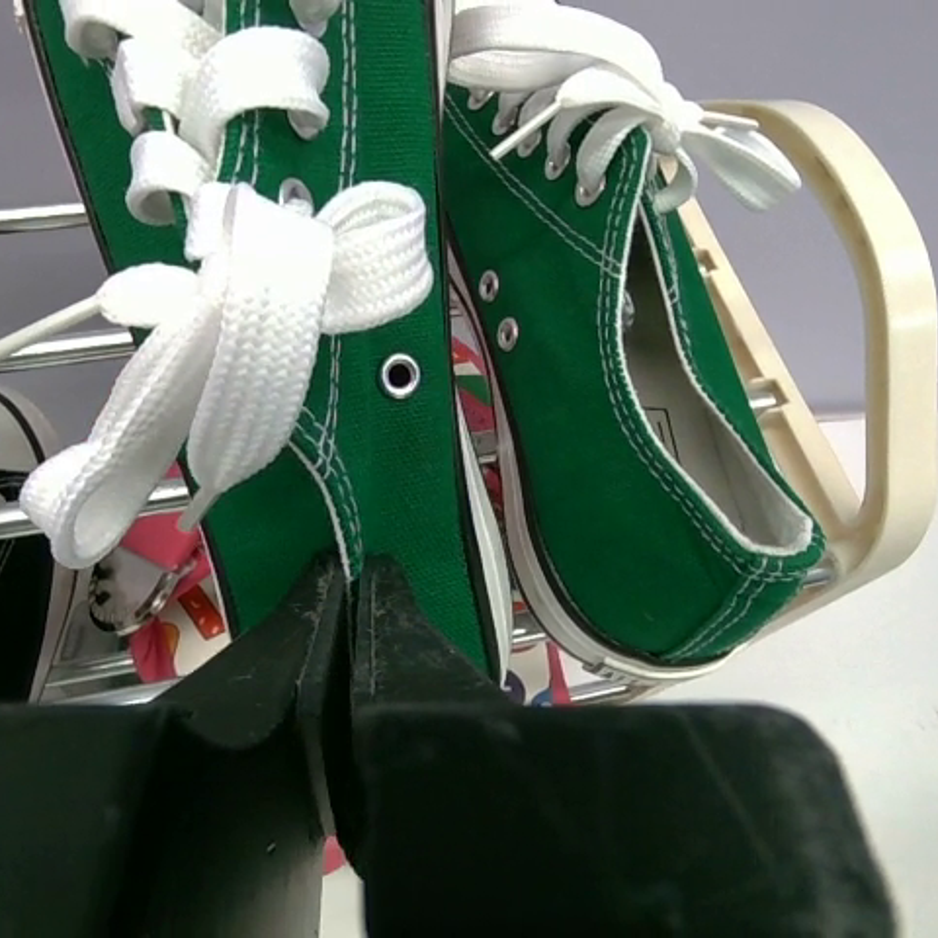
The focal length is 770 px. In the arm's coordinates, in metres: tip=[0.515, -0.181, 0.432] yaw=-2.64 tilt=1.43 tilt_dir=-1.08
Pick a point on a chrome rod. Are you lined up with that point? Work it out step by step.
Chrome rod: pixel (43, 215)
Where the gripper would land, going straight down: (356, 563)
Gap right in the picture ≈ -0.104 m
Gap up in the picture ≈ 0.145 m
Picture right, in the arm's axes = (cos(yaw), sin(yaw)) = (cos(-2.64), sin(-2.64)) = (-0.877, -0.481)
Picture up, in the arm's axes = (-sin(yaw), cos(yaw)) = (0.481, -0.877)
Move = gap right × picture right + gap up × picture up = -0.104 × (-0.877, -0.481) + 0.145 × (0.481, -0.877) = (0.161, -0.077) m
New position = tip + move = (0.515, -0.181) + (0.161, -0.077) = (0.676, -0.258) m
Distance to move = √(0.161² + (-0.077)²) = 0.178 m
Lined up (within 0.02 m)? 0.178 ≥ 0.02, so no
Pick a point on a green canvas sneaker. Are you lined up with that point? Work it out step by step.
Green canvas sneaker: pixel (661, 538)
Where the gripper would land, going straight down: (356, 563)
Gap right in the picture ≈ 0.064 m
Gap up in the picture ≈ 0.008 m
Picture right, in the arm's axes = (cos(yaw), sin(yaw)) = (cos(-2.64), sin(-2.64)) = (-0.877, -0.481)
Picture up, in the arm's axes = (-sin(yaw), cos(yaw)) = (0.481, -0.877)
Move = gap right × picture right + gap up × picture up = 0.064 × (-0.877, -0.481) + 0.008 × (0.481, -0.877) = (-0.052, -0.038) m
New position = tip + move = (0.515, -0.181) + (-0.052, -0.038) = (0.463, -0.219) m
Distance to move = √((-0.052)² + (-0.038)²) = 0.064 m
Lined up (within 0.02 m)? 0.064 ≥ 0.02, so no
